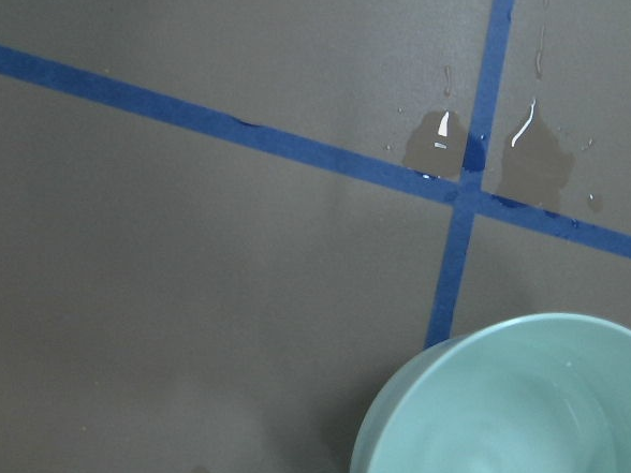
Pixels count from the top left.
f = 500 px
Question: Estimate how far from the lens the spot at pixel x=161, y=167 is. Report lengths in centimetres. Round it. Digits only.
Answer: 19

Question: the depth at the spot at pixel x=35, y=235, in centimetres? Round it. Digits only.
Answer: 18

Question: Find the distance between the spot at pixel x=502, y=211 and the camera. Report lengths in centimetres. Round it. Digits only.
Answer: 21

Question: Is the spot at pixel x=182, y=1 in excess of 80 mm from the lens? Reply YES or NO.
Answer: YES

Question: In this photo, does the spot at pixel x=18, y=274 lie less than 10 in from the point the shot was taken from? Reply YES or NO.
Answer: YES

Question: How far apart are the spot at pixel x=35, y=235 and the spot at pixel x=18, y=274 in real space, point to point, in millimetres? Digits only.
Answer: 15

